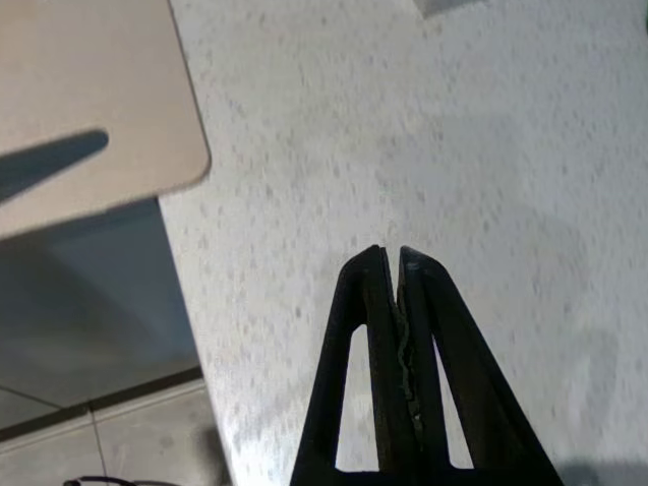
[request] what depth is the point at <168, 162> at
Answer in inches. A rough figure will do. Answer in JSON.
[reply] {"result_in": 14}
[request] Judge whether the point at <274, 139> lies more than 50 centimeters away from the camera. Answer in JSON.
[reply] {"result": false}
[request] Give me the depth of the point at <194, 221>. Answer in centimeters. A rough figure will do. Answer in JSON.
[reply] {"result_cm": 35}
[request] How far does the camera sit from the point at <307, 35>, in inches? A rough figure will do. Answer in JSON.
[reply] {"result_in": 15}
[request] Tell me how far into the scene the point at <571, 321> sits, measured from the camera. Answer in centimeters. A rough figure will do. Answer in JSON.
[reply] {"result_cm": 32}
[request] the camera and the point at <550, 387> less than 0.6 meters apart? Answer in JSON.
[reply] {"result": true}
